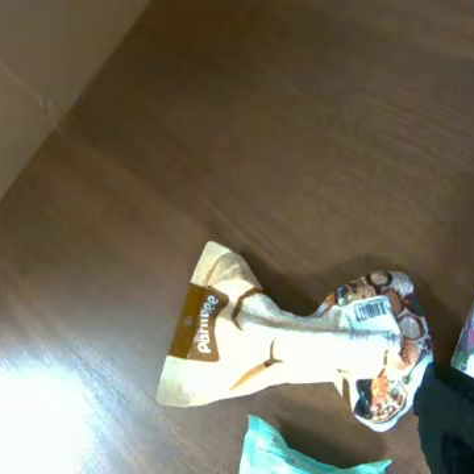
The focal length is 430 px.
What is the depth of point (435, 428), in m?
0.074
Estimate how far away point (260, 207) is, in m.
0.437
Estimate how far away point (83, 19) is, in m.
0.527
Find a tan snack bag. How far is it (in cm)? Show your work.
Pixel: (248, 348)
Endpoints: (179, 322), (427, 362)
Size in pixels = √((427 - 179)² + (362 - 322)²) = 251 px
Physical size ≈ 20.6 cm
Depth = focal length × physical size / size in pixels = 430 × 20.6 / 251 = 35.3 cm
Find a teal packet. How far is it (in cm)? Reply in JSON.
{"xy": [262, 433], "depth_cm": 34.7}
